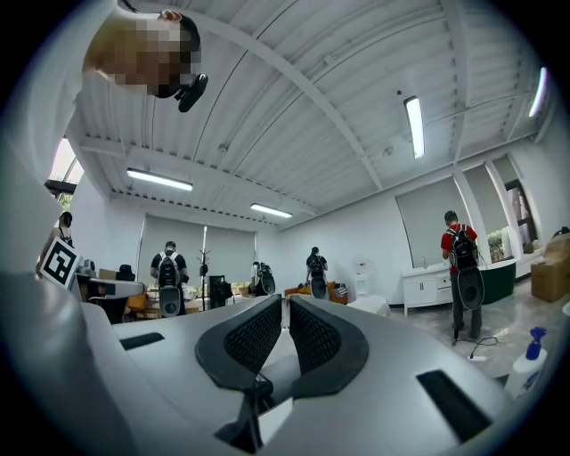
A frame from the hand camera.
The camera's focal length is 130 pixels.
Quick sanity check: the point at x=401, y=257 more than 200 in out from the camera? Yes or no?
No.

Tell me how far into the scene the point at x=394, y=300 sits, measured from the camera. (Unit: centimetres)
213.5 cm.

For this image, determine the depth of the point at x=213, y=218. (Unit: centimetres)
358.8 cm.

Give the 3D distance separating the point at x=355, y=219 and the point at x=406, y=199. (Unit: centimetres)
127.4 cm.

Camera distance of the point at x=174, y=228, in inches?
115.4 in.

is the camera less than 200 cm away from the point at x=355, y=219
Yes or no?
No.

